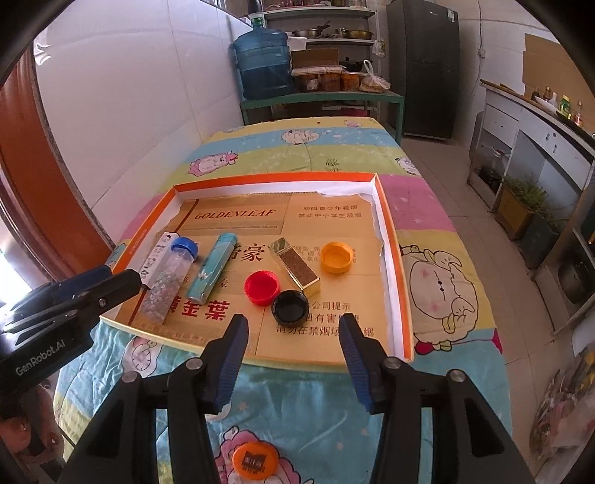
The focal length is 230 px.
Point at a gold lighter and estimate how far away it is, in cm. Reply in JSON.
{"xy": [295, 266], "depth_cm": 19.5}
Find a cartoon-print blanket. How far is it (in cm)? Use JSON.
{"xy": [439, 290], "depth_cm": 18.4}
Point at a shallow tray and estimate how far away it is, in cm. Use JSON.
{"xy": [394, 238], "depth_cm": 19.0}
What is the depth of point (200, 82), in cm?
52.3
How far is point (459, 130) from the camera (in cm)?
156.5
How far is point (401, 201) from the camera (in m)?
0.27
